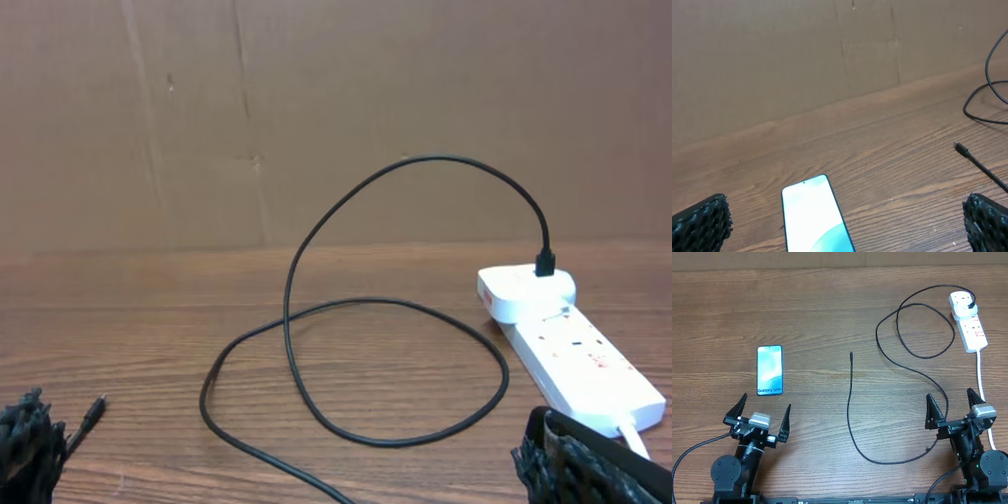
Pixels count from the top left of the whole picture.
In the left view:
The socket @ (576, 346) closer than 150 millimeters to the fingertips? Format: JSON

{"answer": false}

